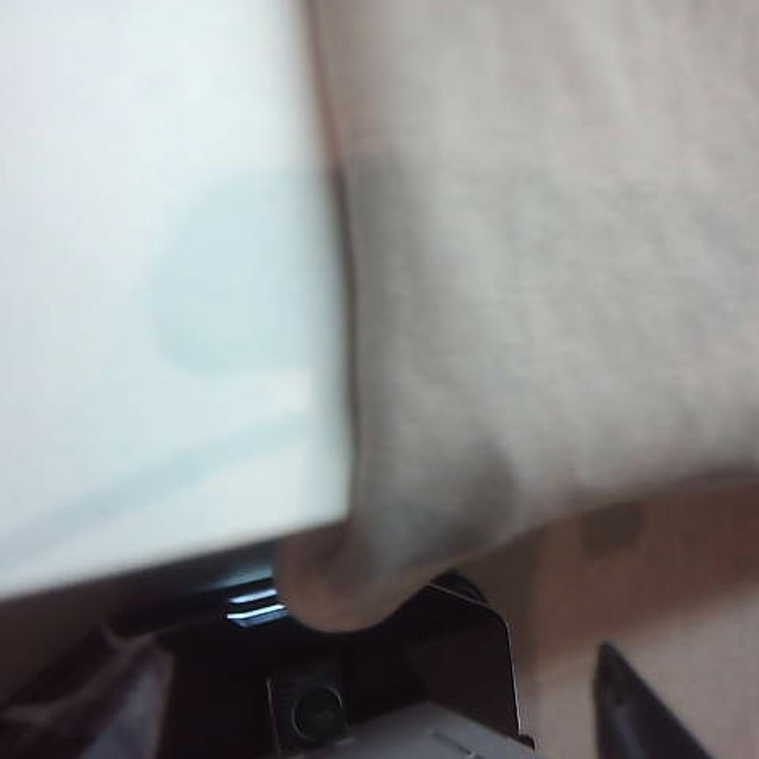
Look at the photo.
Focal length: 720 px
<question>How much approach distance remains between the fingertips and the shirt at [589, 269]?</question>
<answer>About 4.8 centimeters</answer>
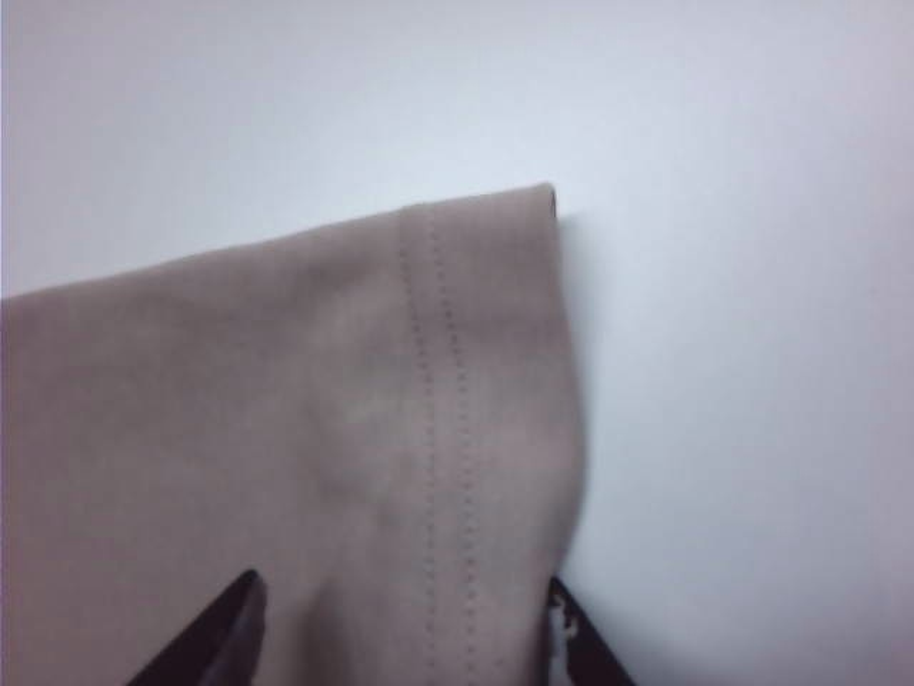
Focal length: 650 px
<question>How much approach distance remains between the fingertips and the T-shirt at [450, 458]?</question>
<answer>About 1.6 centimeters</answer>
